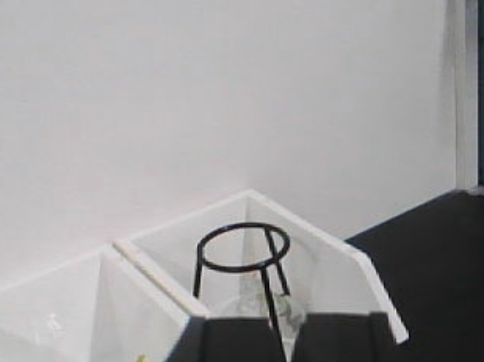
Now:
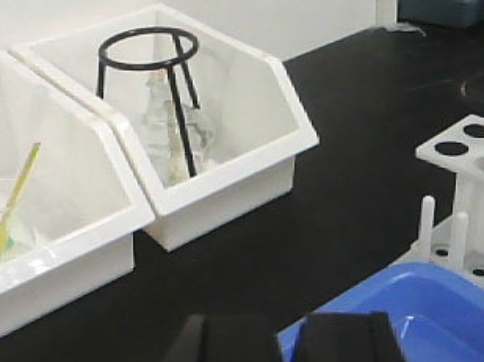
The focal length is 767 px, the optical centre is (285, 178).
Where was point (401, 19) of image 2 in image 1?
[483, 182]
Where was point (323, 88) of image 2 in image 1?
[409, 261]
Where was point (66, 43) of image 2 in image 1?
[165, 233]
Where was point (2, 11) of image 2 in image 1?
[109, 209]
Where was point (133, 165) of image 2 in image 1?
out of view
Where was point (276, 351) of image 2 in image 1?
on the gripper
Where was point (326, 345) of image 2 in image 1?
on the gripper
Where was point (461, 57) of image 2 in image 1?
out of view
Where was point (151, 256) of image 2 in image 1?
out of view
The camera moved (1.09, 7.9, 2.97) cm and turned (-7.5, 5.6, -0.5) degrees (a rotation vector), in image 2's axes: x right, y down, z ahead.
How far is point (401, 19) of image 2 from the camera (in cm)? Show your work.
Match in image 1: (483, 182)
Lens distortion: small
Corrected for the turn = (483, 182) rotated by (7.5, -5.6, 0.5) degrees = (406, 83)
Parallax in y = 83 - 19 = 64 px
Pixels from centre = 83 - 178 = -95 px
Depth = (focal length * move down - pixels from centre * move ahead) / parallax = (767 * 7.9 - (-95) * 2.97) / 64 = (6059.3 - (-282.15)) / 64 = 6341.45 / 64 = 99.1 cm
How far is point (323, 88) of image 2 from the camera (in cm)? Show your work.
Match in image 1: (409, 261)
Lens distortion: small
Corrected for the turn = (409, 261) rotated by (7.5, -5.6, 0.5) degrees = (332, 161)
Parallax in y = 161 - 88 = 73 px
Pixels from centre = 161 - 178 = -17 px
Depth = (focal length * move down - pixels from centre * move ahead) / parallax = (767 * 7.9 - (-17) * 2.97) / 73 = (6059.3 - (-50.49)) / 73 = 6109.79 / 73 = 83.7 cm
